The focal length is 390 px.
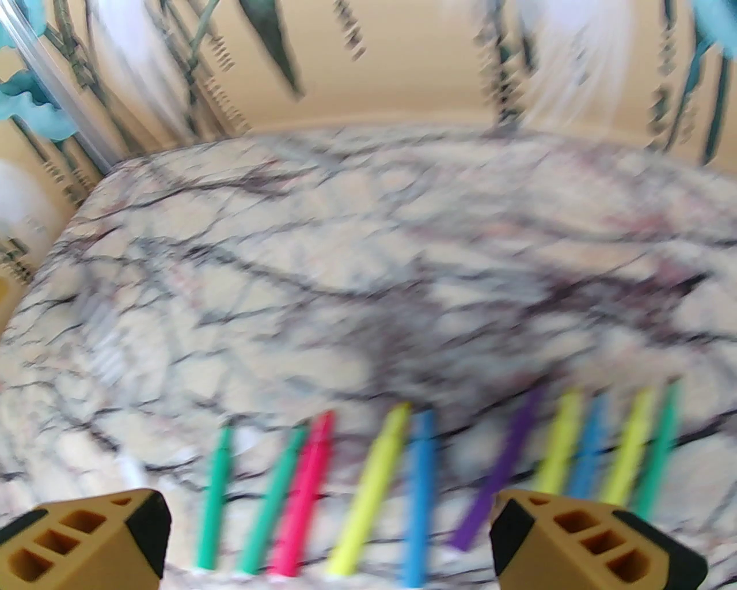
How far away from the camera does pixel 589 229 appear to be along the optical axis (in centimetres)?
26.4

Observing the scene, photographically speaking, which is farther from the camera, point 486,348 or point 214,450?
point 214,450

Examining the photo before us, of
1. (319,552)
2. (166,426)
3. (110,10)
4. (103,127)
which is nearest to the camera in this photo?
(319,552)

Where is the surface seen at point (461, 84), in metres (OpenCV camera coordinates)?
(0.147, -0.241, 0.368)

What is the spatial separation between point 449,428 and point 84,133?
0.874m

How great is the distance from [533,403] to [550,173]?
224mm

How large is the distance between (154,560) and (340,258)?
0.923 ft

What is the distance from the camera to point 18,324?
0.498 meters

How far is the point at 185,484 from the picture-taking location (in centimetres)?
25.7

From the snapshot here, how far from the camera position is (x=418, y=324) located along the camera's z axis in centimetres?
27.3

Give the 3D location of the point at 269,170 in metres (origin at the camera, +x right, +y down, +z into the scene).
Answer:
(-0.075, -0.154, 0.446)

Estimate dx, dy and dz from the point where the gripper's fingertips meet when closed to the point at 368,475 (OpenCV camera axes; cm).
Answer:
(2.0, 5.7, 12.4)

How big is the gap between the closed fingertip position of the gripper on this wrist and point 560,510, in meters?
0.056

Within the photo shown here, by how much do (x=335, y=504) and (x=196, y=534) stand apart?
0.112 meters

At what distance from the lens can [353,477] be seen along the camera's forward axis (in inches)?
8.93

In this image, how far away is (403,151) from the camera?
0.388 metres

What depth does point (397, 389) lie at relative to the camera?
251 millimetres

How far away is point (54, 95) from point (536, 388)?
36.59 inches

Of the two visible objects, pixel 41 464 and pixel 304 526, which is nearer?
pixel 304 526

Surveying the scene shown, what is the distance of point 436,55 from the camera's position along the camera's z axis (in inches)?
13.72

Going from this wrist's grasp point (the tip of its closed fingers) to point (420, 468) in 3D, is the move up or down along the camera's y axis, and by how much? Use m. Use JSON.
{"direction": "down", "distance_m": 0.050}

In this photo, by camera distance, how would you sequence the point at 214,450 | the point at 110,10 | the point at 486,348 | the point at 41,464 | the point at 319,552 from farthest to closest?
the point at 110,10 → the point at 41,464 → the point at 214,450 → the point at 486,348 → the point at 319,552

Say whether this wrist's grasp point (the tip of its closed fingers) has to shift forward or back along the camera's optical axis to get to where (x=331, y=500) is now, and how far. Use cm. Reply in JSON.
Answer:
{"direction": "forward", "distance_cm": 13.2}

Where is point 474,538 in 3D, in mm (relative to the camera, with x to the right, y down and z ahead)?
(79, 133, 172)

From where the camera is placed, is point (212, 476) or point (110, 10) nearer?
point (212, 476)

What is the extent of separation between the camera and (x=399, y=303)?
287mm

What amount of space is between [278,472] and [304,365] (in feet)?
0.269
